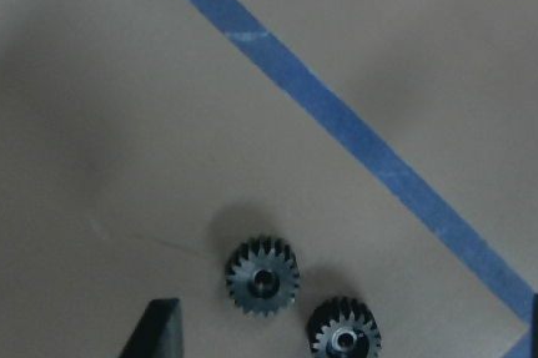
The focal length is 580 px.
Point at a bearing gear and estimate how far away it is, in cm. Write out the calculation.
Position in the image: (345, 336)
Opposite edges: (311, 351), (376, 323)
Size in pixels = √((376 − 311)² + (351 − 323)²) = 71 px
Actual size ≈ 2.2 cm
Depth = focal length × actual size ÷ size in pixels = 580 × 2.2 ÷ 71 = 18.0 cm
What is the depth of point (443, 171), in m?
0.182
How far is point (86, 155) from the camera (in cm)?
16.9
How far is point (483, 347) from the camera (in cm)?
19.1
